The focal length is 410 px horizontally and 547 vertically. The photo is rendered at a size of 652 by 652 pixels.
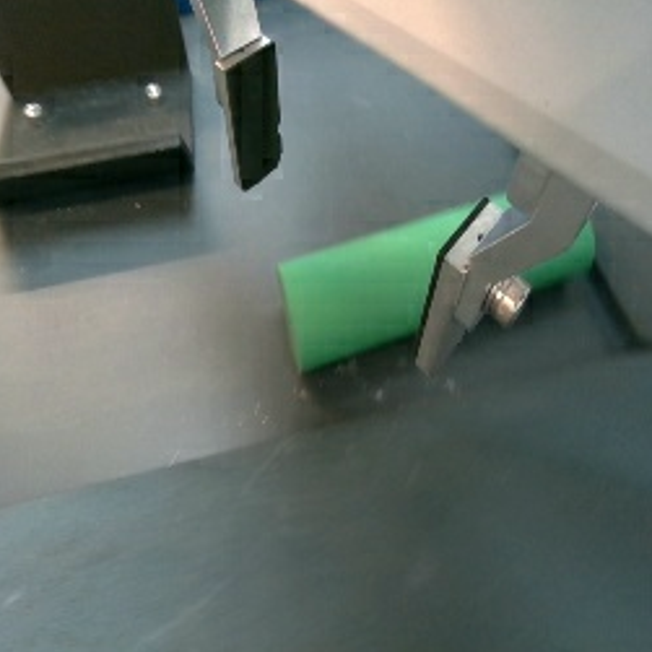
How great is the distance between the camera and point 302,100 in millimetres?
278

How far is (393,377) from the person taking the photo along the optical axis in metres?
0.192

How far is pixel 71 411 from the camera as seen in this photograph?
0.181 meters

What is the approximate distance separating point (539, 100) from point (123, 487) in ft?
0.524

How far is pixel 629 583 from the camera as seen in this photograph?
0.303ft

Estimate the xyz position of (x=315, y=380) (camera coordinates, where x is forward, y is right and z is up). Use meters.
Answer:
(0.190, -0.005, -0.019)

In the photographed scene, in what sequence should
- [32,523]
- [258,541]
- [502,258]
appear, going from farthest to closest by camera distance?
1. [32,523]
2. [258,541]
3. [502,258]

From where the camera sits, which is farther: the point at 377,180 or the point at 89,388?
the point at 377,180

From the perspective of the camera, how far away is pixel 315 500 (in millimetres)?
131

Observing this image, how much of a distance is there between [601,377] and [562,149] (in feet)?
0.464

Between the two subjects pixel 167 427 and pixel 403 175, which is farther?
pixel 403 175

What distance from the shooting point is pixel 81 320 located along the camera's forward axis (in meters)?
0.201

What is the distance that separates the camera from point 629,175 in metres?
0.062

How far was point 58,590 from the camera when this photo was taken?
0.373 feet

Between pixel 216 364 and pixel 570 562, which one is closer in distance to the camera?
pixel 570 562

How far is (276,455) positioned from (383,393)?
0.190 feet

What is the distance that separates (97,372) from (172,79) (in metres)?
0.167

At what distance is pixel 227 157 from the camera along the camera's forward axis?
253 millimetres

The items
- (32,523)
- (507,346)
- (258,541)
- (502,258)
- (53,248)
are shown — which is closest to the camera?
(502,258)

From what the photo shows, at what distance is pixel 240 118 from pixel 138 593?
0.118 m

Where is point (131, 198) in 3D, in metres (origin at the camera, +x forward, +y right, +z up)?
(0.236, -0.116, 0.057)

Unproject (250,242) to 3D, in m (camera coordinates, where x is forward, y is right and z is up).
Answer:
(0.224, -0.042, 0.035)

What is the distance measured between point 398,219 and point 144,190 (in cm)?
15.1
